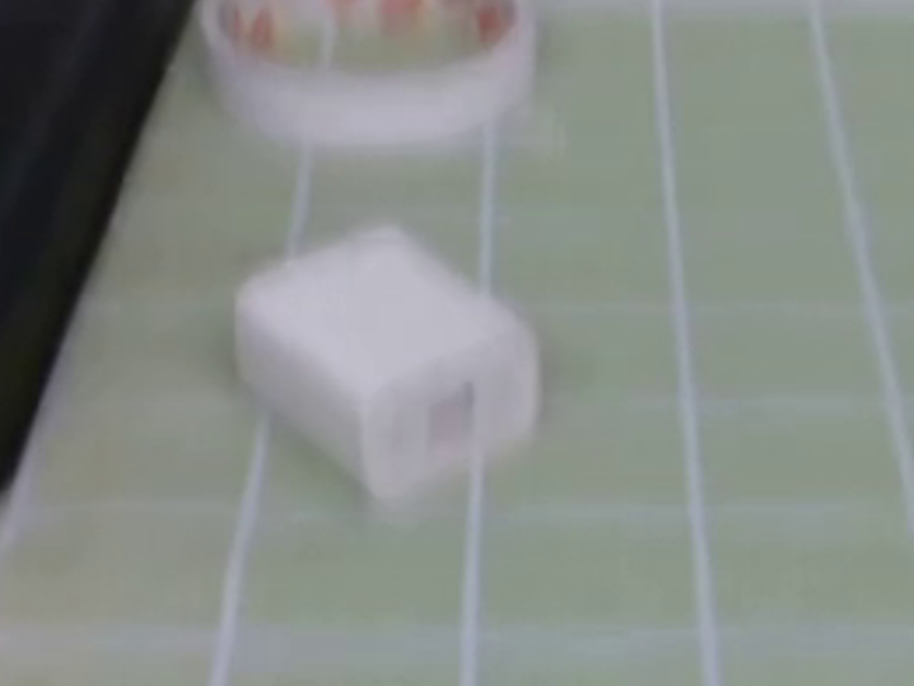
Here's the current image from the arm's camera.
[INFO] grip width for the white block: 65 millimeters.
[INFO] the white block compared to the tape roll, nearer: The white block.
[INFO] Distance (the tape roll seen at <344, 43>, the white block seen at <369, 344>): 202 millimeters.
